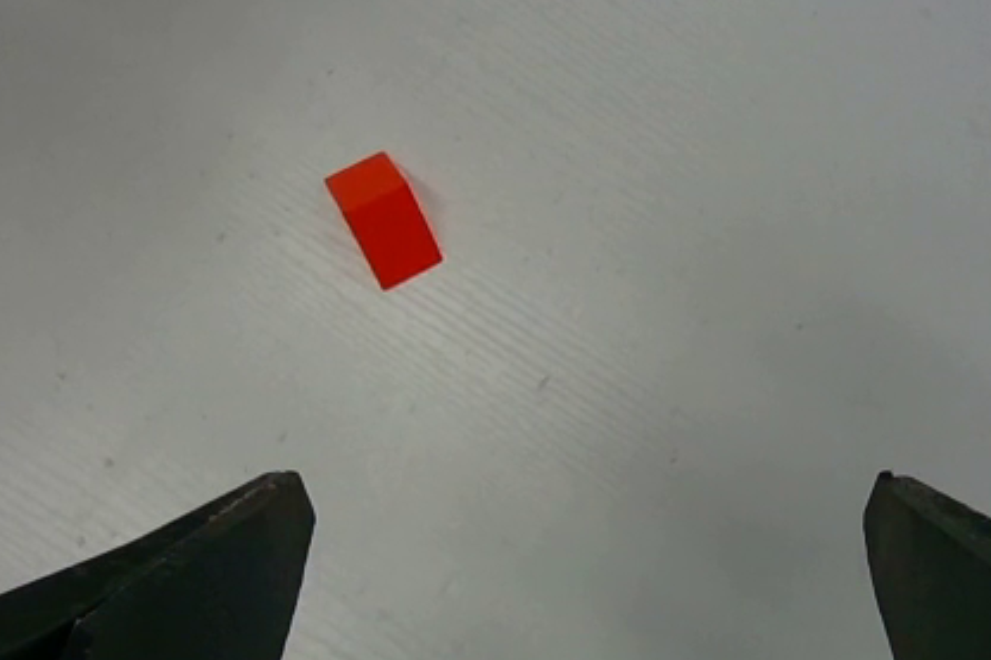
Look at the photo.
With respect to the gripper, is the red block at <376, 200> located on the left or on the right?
left
